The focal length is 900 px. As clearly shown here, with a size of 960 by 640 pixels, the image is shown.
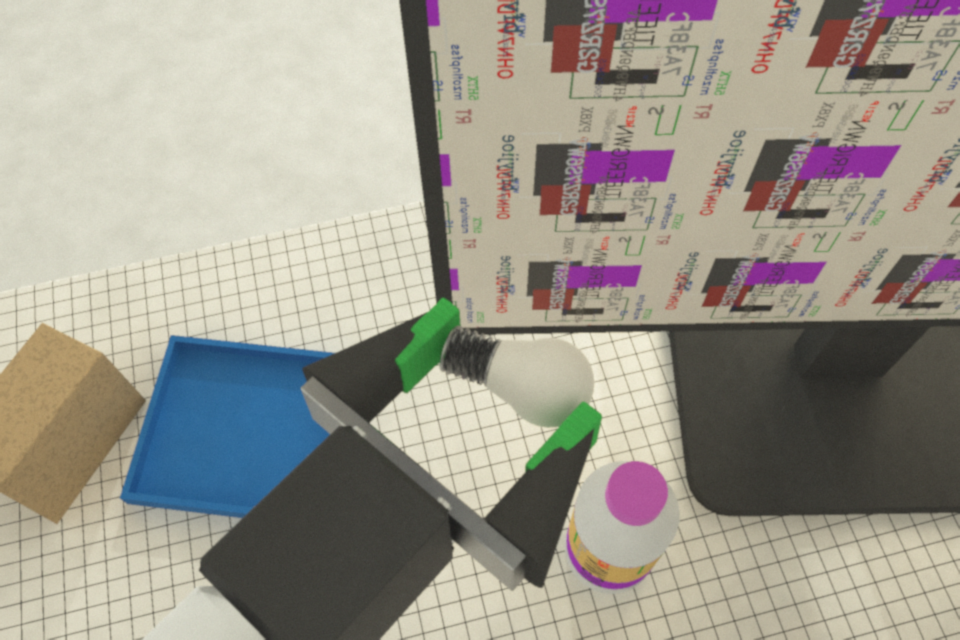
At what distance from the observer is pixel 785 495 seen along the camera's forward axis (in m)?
0.565

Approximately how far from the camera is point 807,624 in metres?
0.539

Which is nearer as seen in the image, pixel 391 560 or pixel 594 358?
pixel 391 560

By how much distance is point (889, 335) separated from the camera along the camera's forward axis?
1.784ft

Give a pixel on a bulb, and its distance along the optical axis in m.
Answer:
(523, 373), 0.280 m

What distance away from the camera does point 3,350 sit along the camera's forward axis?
630 mm

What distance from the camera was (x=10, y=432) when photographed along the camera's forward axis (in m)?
0.519

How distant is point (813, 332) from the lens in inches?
22.64

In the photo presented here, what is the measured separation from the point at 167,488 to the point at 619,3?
433 mm

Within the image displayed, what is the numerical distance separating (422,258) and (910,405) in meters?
0.348

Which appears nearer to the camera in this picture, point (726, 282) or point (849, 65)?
point (849, 65)

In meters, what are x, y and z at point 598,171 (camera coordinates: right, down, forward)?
(0.050, -0.062, 0.377)

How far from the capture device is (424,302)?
0.643m

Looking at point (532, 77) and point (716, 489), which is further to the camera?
point (716, 489)

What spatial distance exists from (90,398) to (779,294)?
409 millimetres

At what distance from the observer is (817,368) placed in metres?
0.587

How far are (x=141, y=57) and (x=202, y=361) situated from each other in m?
1.416

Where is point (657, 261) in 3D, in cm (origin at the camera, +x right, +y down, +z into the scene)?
(8.8, -2.9, 44.3)
